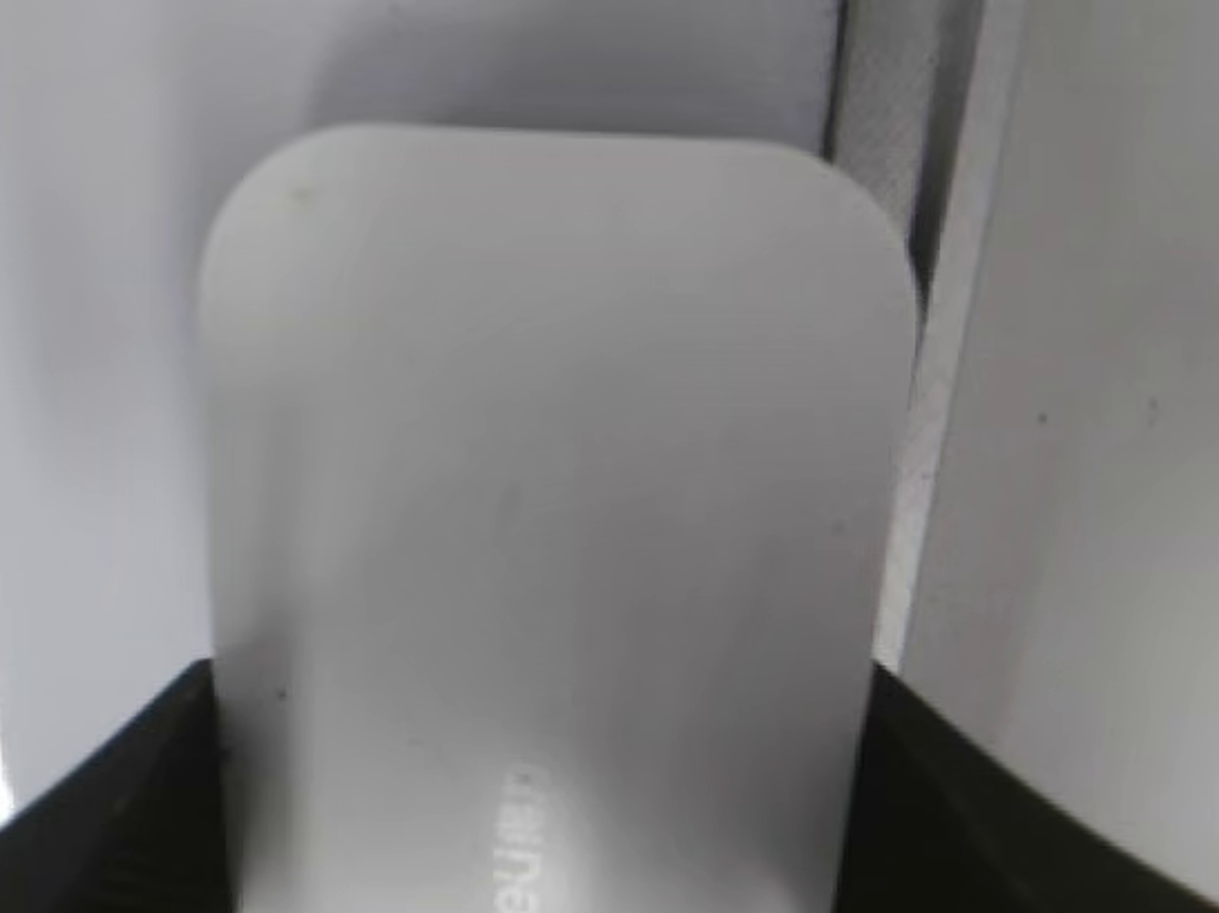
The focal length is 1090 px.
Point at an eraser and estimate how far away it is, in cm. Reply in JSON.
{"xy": [552, 402], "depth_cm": 9.5}
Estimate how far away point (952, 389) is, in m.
0.127
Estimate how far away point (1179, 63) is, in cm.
11.8
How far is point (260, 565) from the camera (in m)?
0.102
